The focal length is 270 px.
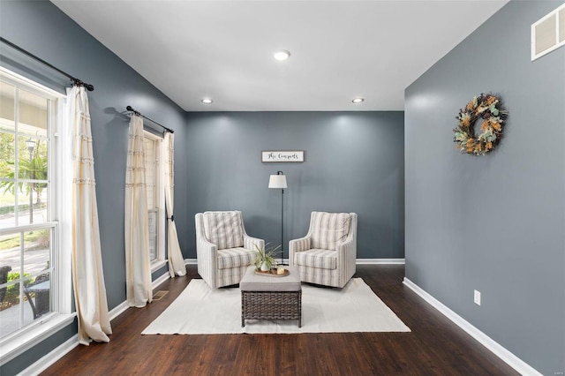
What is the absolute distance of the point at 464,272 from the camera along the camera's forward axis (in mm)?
2613

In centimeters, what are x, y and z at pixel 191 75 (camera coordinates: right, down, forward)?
(-114, -141, 338)

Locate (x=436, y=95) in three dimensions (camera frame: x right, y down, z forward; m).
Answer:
(1.76, -1.05, 3.09)

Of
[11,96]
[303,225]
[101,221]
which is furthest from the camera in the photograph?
[303,225]

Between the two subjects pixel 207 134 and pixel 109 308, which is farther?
pixel 207 134

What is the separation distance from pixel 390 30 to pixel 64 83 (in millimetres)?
2838

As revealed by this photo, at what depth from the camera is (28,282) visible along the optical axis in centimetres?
203

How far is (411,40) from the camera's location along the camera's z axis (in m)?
2.61

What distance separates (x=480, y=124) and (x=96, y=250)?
3.56 meters

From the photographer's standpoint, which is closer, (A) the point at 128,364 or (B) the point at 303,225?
(A) the point at 128,364

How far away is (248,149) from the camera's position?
194 inches

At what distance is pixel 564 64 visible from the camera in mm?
1695

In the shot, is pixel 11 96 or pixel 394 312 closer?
pixel 11 96

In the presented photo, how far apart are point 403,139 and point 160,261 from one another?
4561 mm

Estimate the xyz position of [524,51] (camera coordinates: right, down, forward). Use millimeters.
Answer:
(1780, -1002, 1984)

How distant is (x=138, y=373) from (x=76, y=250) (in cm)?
109

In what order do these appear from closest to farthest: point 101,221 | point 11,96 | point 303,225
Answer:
1. point 11,96
2. point 101,221
3. point 303,225

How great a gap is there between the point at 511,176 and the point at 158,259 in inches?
169

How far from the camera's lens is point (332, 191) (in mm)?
4895

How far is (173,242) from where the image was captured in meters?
4.10

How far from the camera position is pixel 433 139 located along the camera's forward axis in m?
3.14

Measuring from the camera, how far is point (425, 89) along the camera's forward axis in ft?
10.9

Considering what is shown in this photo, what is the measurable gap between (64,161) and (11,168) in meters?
0.39
